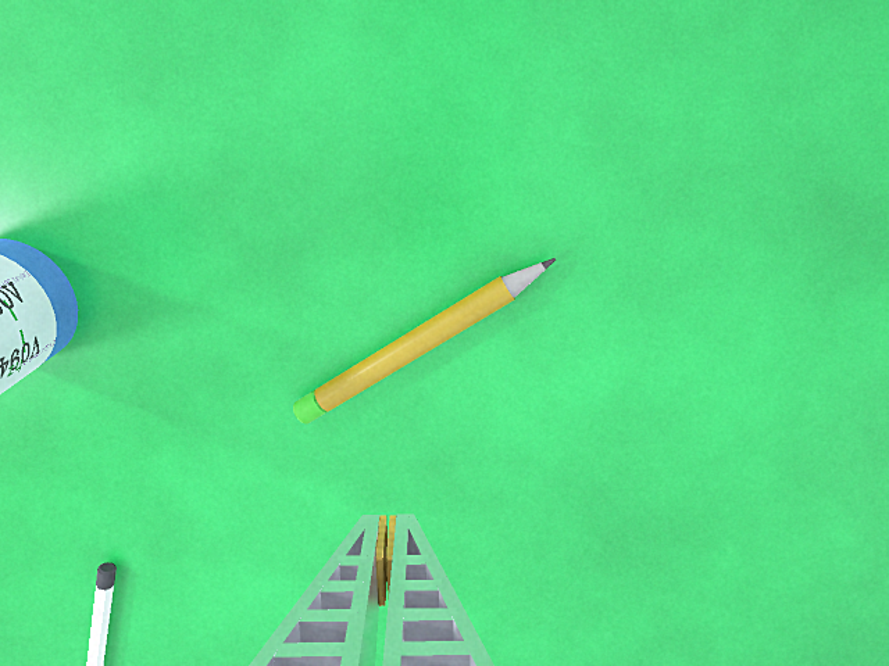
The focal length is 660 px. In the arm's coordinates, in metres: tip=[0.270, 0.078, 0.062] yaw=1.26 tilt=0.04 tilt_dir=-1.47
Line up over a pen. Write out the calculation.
Pen: pixel (417, 343)
Where the gripper would land: (412, 360)
Error right in the picture ≈ 0.002 m
Error up in the picture ≈ 0.007 m
Picture right, in the arm's axes = (cos(yaw), sin(yaw)) = (cos(1.26), sin(1.26)) = (0.306, 0.952)
Picture up, in the arm's axes = (-sin(yaw), cos(yaw)) = (-0.952, 0.306)
Move = error right × picture right + error up × picture up = 0.002 × (0.306, 0.952) + 0.007 × (-0.952, 0.306) = (-0.006, 0.004) m
New position = tip + move = (0.270, 0.078) + (-0.006, 0.004) = (0.264, 0.082) m
Length of the move = √((-0.006)² + 0.004²) = 0.007 m
Already lined up (within 0.02 m)? 0.007 < 0.02, so yes
